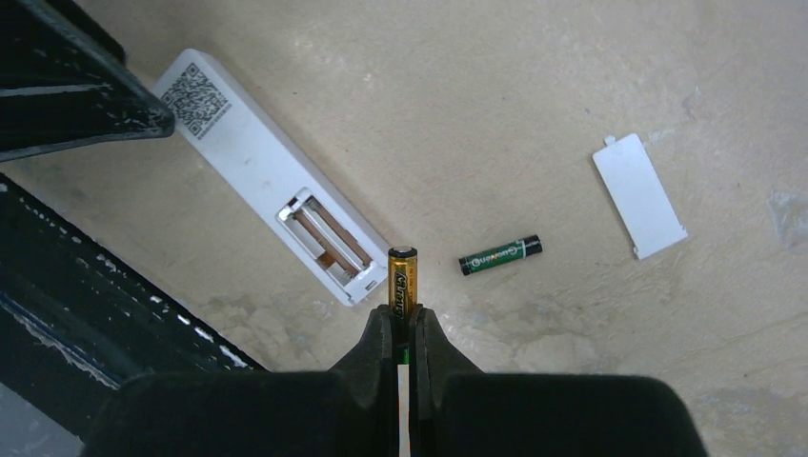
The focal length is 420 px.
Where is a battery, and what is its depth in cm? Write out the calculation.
Position in the image: (526, 247)
Endpoints: (460, 268), (540, 242)
Size in the image = √((540 - 460)² + (268 - 242)²) = 84 px
Actual size ≈ 4.4 cm
Depth = focal length · actual size / size in the image = 420 · 4.4 / 84 = 22.0 cm
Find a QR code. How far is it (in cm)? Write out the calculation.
Position in the image: (194, 99)
Endpoints: (176, 80), (215, 122)
Size in the image = √((215 - 176)² + (122 - 80)²) = 57 px
Actual size ≈ 2.8 cm
Depth = focal length · actual size / size in the image = 420 · 2.8 / 57 = 20.6 cm
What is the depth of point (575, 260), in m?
0.219
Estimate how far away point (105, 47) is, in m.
0.207
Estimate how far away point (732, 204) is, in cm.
20.7
